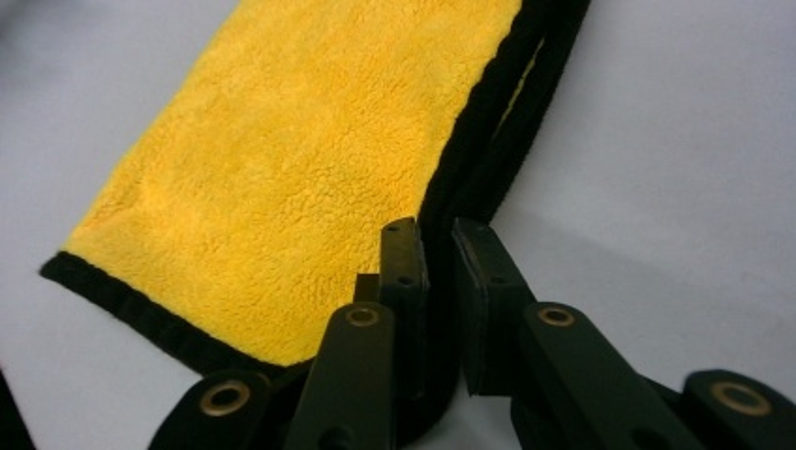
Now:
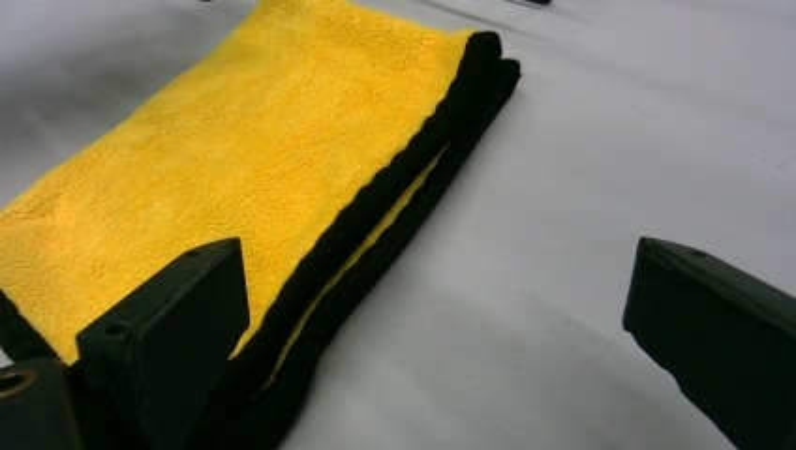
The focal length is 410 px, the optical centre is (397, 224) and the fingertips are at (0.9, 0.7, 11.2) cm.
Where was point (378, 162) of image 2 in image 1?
[482, 56]
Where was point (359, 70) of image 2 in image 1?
out of view
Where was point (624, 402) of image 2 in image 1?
out of view
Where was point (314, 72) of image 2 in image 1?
out of view
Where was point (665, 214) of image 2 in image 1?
out of view
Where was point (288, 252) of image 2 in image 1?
[413, 182]
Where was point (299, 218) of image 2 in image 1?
[411, 144]
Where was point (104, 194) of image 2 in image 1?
[185, 167]
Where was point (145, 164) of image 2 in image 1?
[219, 126]
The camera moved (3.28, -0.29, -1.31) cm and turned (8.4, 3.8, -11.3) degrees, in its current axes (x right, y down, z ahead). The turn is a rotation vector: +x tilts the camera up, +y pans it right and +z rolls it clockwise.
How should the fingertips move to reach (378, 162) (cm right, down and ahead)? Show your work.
Match in image 1: (482, 56)
Lens distortion: small
With the camera's turn undone = (482, 56) rotated by (-8.4, -3.8, 11.3) degrees = (475, 140)
Shift in x = 475 − 378 = 97 px
Pixels from centre = 475 − 397 = 78 px
Depth = (focal length × move right − pixels from centre × move ahead) / shift = (410 × 3.28 − 78 × (-1.31)) / 97 = (1344.8 − (-102.18)) / 97 = 1446.98 / 97 = 14.9 cm
Right of the camera = (x − centre x) × depth / focal length = (378 − 397) × 14.9 / 410 = -0.7 cm
Down from the camera = (y − centre y) × depth / focal length = (162 − 224) × 14.9 / 410 = -2.3 cm
From the fingertips = (right, down, depth) − fingertips = (-0.7, -2.3, 14.9) − (0.9, 0.7, 11.2) = (-1.6, -3.0, 3.7) cm
Would closing now pinch that exact spot? no
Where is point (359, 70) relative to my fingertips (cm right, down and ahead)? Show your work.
Match in image 1: out of view, so can't triangulate
Estimated depth ≈ 18.0 cm
Right of the camera = (x − centre x) × depth / focal length = (359 − 397) × 18.0 / 410 = -1.7 cm
Down from the camera = (y − centre y) × depth / focal length = (70 − 224) × 18.0 / 410 = -6.8 cm
From the fingertips = (right, down, depth) − fingertips = (-1.7, -6.8, 18.0) − (0.9, 0.7, 11.2) = (-2.6, -7.5, 6.8) cm
Would closing now pinch that exact spot? no
